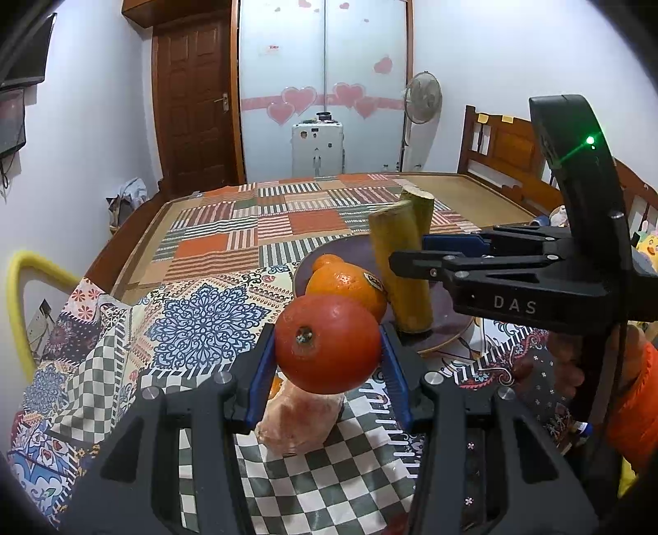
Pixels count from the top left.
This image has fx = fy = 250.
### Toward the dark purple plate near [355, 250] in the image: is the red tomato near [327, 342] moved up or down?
up

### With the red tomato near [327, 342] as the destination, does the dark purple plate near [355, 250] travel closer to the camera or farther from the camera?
closer

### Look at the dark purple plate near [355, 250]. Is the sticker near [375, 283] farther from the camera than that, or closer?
closer

